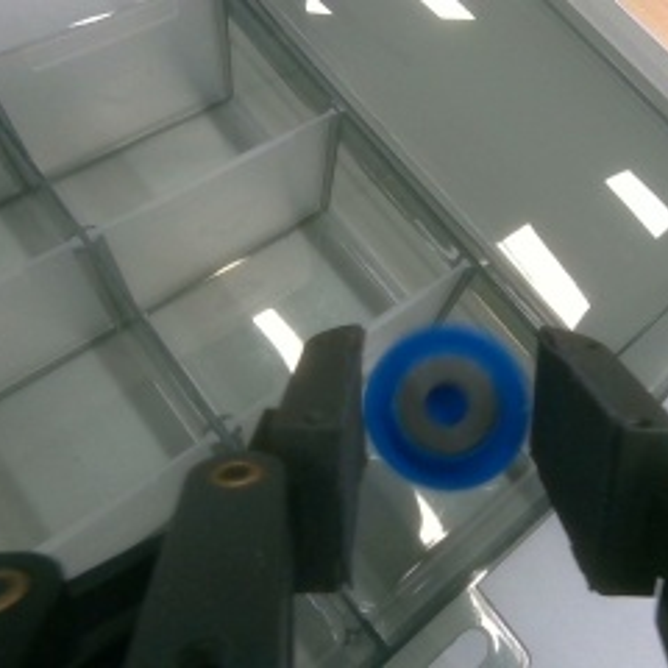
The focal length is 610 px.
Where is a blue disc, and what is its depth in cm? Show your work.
Position in the image: (441, 468)
Edges: (446, 327), (446, 488)
Size in pixels = 488 − 327 = 161 px
True size ≈ 2.5 cm
Depth = focal length × true size / size in pixels = 610 × 2.5 / 161 = 9.5 cm
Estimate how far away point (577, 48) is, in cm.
21.9
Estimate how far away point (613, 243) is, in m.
0.19
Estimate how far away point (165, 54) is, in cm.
15.4
